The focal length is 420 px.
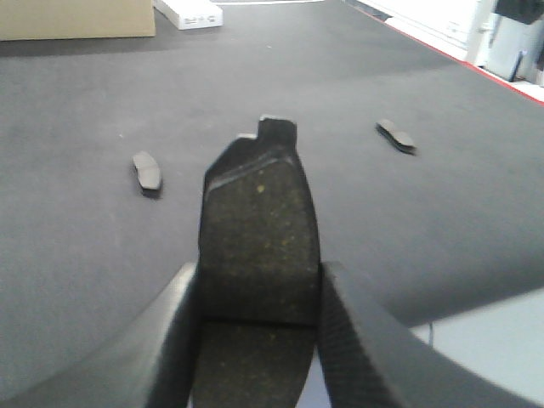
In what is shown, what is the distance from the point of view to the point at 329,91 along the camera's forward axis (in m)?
0.94

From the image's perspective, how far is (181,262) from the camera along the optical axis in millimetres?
511

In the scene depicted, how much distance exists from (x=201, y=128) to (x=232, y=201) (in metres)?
0.67

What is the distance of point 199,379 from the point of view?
0.12m

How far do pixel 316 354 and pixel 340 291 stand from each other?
34mm

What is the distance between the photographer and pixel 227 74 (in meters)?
0.99

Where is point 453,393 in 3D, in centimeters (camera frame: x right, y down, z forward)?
(3.0, 3.2, 6.5)

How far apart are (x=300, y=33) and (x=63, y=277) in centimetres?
102.9

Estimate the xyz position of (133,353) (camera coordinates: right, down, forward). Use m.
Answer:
(-0.024, 0.031, 0.079)

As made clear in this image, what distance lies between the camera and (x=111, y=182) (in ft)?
2.07

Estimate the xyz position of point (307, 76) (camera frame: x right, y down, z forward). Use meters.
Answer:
(0.113, -0.261, 1.002)

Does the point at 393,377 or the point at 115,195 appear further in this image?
the point at 115,195

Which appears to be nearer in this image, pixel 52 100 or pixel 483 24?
pixel 52 100

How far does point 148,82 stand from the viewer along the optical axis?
3.057ft

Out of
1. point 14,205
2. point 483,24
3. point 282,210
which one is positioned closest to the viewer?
point 282,210

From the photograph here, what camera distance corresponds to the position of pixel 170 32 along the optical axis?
4.006ft

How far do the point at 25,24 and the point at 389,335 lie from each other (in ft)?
4.08

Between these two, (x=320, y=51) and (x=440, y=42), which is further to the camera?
(x=440, y=42)

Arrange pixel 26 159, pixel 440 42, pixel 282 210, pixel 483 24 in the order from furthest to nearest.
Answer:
1. pixel 440 42
2. pixel 483 24
3. pixel 26 159
4. pixel 282 210

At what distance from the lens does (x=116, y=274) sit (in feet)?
1.61

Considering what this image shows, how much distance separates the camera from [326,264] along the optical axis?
12.0 centimetres

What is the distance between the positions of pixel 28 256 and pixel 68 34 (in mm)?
807
